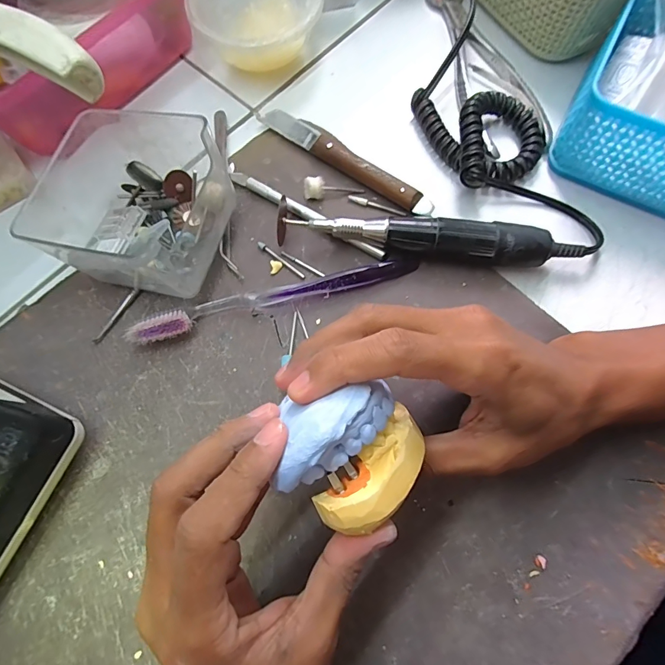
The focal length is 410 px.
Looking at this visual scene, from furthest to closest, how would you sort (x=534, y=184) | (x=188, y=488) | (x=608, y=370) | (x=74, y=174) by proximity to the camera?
(x=534, y=184), (x=74, y=174), (x=608, y=370), (x=188, y=488)

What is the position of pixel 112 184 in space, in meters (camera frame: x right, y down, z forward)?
(-0.153, -0.103, 0.286)

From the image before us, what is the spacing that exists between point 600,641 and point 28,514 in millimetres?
311

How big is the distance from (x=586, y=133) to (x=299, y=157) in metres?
0.194

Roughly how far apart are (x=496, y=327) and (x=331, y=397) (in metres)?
0.083

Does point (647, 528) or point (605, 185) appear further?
point (605, 185)

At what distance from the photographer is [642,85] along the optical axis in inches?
10.30

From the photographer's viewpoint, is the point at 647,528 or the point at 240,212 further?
the point at 240,212

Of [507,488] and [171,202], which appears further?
[171,202]

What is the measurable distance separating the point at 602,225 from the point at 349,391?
0.246m

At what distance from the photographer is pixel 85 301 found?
0.281 meters

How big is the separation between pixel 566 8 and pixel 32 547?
493 mm

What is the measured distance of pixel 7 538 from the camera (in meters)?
0.208

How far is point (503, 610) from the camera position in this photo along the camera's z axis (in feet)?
0.715

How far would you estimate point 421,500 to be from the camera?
23.7 centimetres

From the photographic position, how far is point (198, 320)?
27.6cm

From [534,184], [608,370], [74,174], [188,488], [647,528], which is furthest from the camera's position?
[534,184]

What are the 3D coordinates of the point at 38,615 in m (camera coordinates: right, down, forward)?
(-0.162, 0.156, 0.223)

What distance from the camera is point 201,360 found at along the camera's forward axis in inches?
10.51

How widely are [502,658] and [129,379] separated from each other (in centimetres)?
26.7

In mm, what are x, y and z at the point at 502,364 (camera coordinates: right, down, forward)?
(69, 13, 166)

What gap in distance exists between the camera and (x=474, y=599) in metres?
0.220

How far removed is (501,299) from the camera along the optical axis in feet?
0.900
